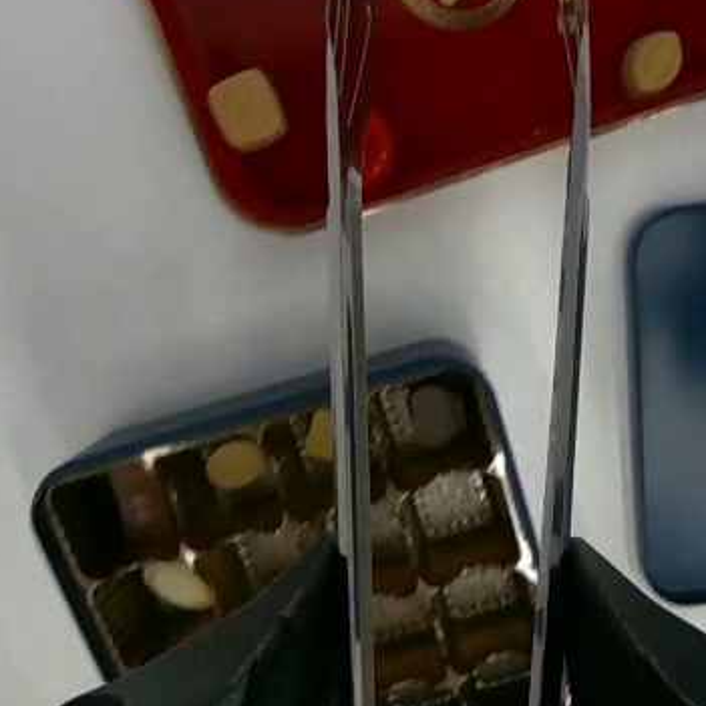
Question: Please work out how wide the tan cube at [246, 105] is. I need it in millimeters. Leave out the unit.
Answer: 26

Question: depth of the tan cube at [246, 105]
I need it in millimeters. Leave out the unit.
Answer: 303

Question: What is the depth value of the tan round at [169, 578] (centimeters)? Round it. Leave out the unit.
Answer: 35

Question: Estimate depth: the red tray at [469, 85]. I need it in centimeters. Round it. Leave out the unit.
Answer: 32

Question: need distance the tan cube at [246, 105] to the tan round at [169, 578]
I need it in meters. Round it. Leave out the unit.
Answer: 0.20

